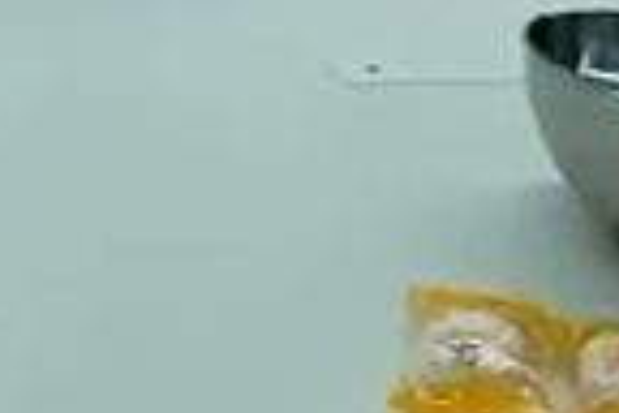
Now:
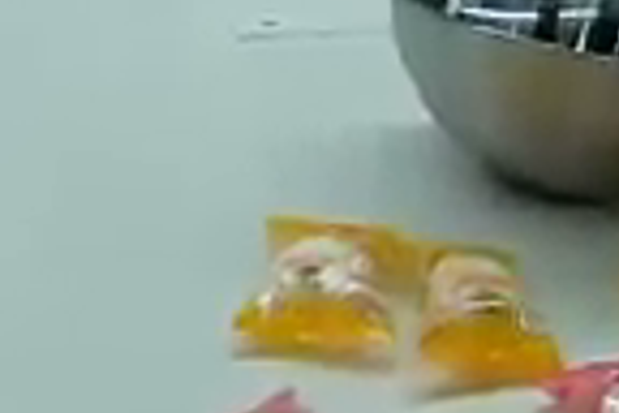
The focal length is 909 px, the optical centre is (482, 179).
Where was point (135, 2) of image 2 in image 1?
[232, 42]
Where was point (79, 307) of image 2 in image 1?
[217, 378]
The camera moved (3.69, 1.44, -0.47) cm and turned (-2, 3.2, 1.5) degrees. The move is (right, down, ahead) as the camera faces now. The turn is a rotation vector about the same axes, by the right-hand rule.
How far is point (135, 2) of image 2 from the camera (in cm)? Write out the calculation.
Match in image 1: (232, 42)
Lens distortion: too large to triangulate
Depth by eye ≈ 63.8 cm
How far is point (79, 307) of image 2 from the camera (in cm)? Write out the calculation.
Match in image 1: (217, 378)
Lens distortion: too large to triangulate
Depth by eye ≈ 29.3 cm
